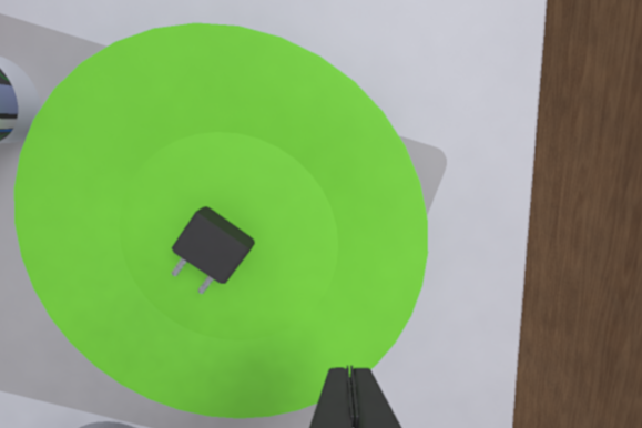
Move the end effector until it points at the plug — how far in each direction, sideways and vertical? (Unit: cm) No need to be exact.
Left by 7 centimeters, then up by 2 centimeters
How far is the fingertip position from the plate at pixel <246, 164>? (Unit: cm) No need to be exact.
13 centimeters
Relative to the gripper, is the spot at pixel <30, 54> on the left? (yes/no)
Yes
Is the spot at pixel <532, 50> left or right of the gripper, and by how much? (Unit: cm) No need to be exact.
Right by 10 centimeters
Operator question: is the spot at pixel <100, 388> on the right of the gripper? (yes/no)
No
